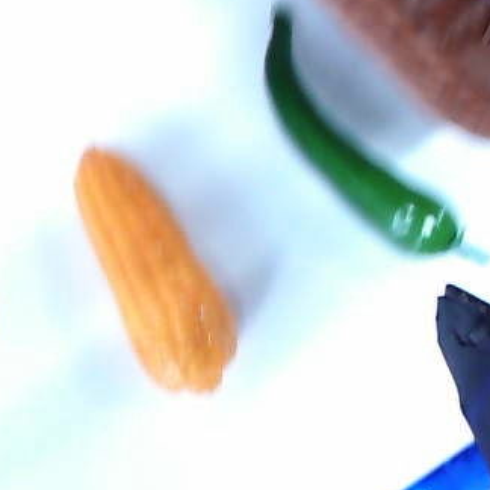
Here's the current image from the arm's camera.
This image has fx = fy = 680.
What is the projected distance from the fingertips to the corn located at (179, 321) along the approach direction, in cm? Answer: 15 centimeters
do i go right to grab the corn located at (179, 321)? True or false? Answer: false
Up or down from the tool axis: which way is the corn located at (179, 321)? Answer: down
